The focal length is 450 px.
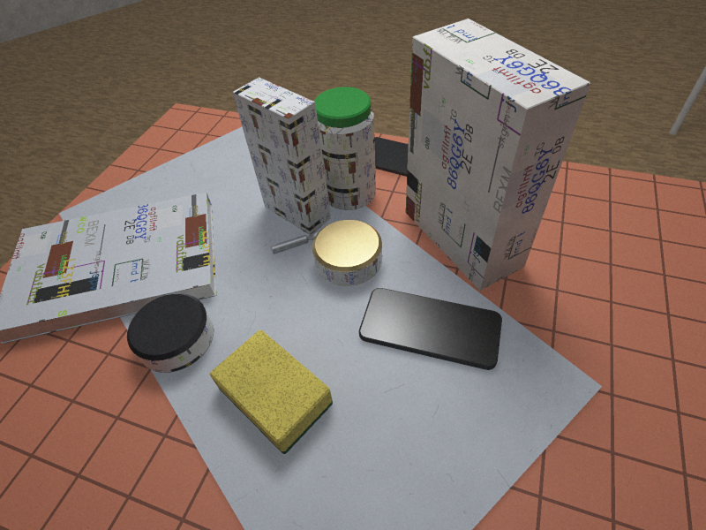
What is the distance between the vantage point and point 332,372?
476mm

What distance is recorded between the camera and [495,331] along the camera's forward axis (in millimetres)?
485

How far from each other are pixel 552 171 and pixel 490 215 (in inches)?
2.72

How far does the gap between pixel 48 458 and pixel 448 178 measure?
491 mm

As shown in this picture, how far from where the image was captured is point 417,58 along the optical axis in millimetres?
450

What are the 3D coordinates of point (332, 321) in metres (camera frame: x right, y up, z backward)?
(-0.024, -0.064, -0.516)

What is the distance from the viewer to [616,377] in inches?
17.93

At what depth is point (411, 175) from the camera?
563 mm

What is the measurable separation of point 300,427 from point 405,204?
1.125ft

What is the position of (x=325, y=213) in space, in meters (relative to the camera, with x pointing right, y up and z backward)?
(-0.037, 0.069, -0.605)

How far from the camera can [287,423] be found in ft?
1.34

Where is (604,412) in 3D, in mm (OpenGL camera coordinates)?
(241, -142, -434)

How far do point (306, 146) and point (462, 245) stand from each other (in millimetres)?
212

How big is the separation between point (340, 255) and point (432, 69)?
22.2 centimetres

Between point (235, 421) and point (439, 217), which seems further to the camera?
point (439, 217)

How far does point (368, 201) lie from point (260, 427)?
1.099 feet

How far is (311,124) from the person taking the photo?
50.2cm

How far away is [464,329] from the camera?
49.0 cm

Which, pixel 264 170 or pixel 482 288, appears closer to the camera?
pixel 482 288

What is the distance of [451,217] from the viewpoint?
521mm

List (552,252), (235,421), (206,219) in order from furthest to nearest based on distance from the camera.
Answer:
(206,219) > (552,252) > (235,421)

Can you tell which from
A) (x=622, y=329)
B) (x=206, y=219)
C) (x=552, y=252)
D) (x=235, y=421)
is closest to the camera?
(x=235, y=421)

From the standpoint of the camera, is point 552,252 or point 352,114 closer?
point 352,114
